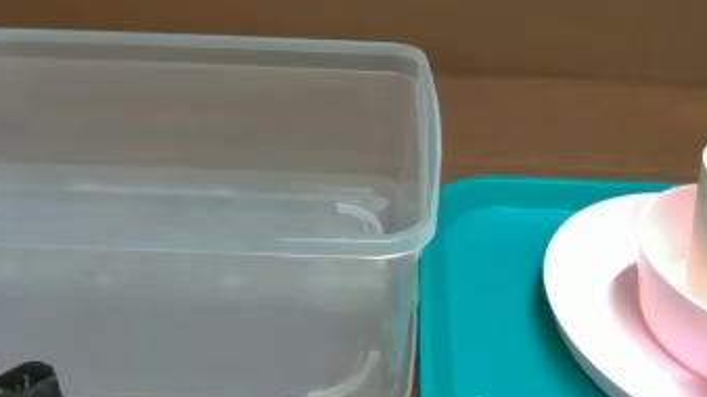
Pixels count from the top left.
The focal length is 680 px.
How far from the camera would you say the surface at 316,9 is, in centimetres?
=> About 59.3 centimetres
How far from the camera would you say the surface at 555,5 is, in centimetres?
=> About 56.4 centimetres
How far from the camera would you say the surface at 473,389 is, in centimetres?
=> About 30.1 centimetres
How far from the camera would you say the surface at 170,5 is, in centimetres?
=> About 60.7 centimetres
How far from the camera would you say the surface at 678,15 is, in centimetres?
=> About 55.4 centimetres
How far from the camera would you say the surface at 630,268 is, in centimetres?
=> About 36.0 centimetres
